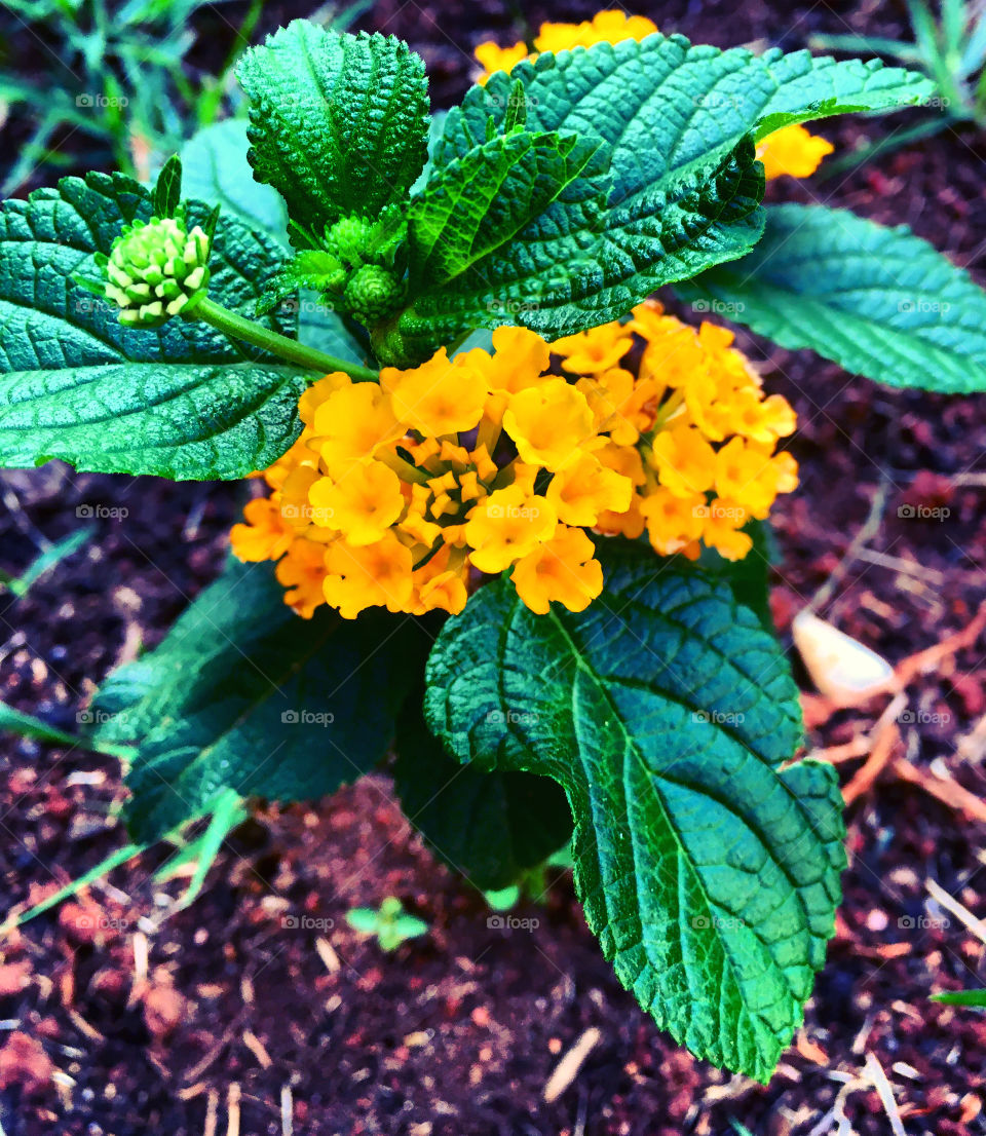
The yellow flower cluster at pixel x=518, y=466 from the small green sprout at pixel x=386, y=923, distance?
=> About 0.089m apart.
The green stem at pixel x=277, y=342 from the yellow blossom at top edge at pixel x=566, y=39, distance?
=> About 0.069m apart.
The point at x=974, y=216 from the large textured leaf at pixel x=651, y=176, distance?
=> About 0.142m apart.
